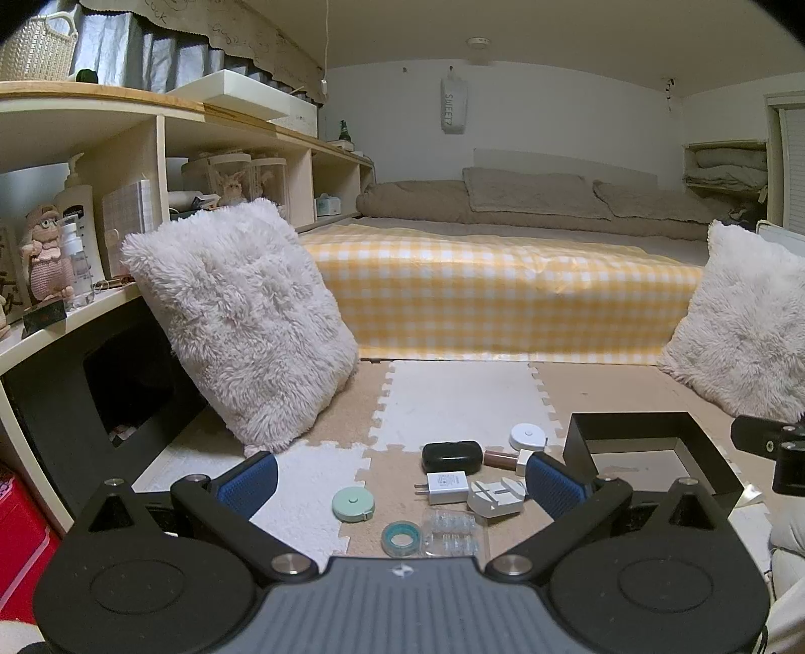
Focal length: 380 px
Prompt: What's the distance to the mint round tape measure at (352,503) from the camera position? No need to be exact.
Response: Maybe 16 in.

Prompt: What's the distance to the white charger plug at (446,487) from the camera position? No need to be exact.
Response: Maybe 16 in.

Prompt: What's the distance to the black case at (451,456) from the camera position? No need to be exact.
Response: Maybe 18 in.

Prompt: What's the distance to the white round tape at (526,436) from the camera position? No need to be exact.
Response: Maybe 20 in.

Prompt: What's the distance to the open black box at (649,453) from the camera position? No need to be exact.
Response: Maybe 18 in.

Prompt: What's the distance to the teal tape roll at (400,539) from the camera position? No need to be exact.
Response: Maybe 15 in.

